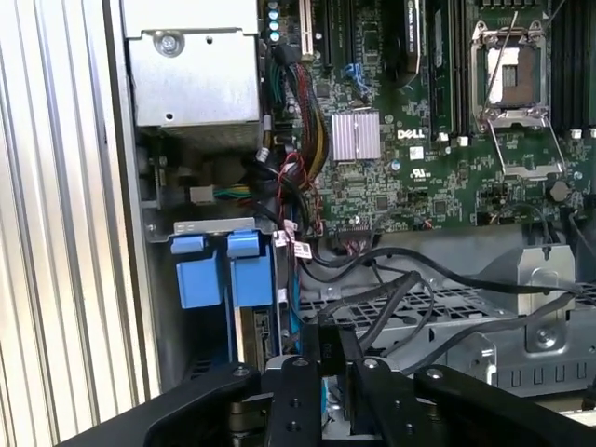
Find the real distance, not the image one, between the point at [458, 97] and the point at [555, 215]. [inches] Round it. 6
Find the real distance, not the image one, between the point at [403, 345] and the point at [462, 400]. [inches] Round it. 8
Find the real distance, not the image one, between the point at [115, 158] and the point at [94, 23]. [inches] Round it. 5
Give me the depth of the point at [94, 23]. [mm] 328
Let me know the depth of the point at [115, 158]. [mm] 339
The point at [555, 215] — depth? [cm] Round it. 37
